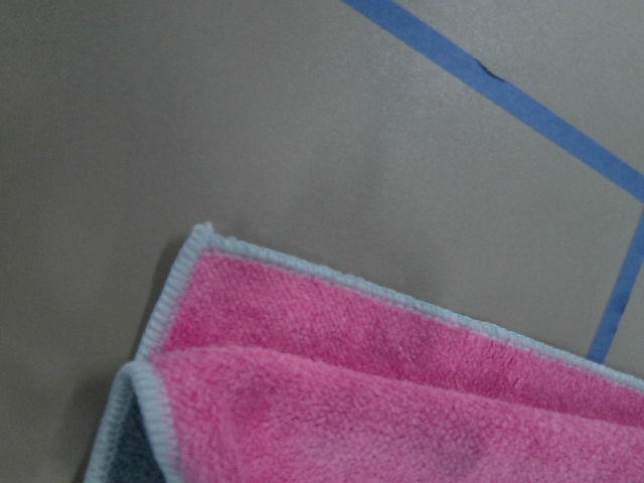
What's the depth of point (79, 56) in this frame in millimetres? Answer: Approx. 135 mm
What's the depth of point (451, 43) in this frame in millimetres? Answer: Approx. 169 mm
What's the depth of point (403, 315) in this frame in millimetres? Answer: Approx. 166 mm
